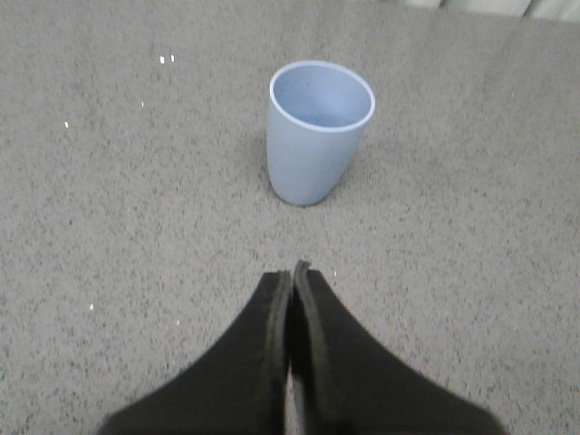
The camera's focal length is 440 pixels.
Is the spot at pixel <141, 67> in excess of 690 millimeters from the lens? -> nope
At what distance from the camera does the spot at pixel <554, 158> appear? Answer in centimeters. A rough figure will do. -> about 48 centimeters
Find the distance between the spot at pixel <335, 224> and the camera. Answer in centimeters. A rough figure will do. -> about 38 centimeters
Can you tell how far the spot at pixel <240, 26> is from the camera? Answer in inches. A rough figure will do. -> about 22 inches
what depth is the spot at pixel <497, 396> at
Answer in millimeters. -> about 310 millimeters
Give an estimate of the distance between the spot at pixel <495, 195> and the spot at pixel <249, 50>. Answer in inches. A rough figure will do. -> about 12 inches
